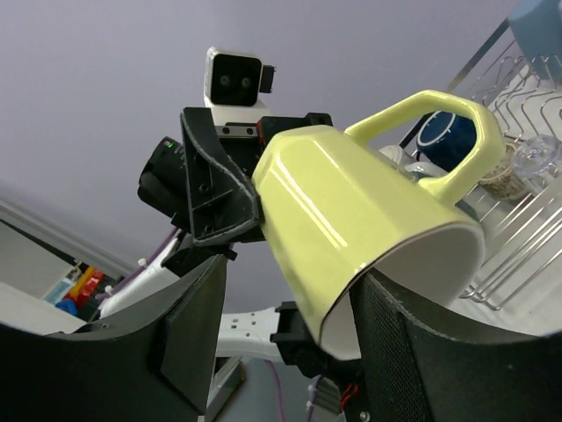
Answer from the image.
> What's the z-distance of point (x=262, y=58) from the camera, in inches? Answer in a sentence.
Along the camera's viewing axis, point (x=262, y=58) is 24.0 inches out.
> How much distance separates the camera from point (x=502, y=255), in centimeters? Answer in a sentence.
Point (x=502, y=255) lies at roughly 43.3 centimeters from the camera.
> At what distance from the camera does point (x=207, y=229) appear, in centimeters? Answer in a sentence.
In camera coordinates, point (x=207, y=229) has a depth of 23.1 centimeters.
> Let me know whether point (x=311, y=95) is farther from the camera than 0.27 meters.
yes
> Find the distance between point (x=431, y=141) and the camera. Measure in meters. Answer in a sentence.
Point (x=431, y=141) is at a depth of 0.502 meters.
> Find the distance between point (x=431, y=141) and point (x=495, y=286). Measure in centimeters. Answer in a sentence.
The segment joining point (x=431, y=141) and point (x=495, y=286) has a length of 21.6 centimeters.
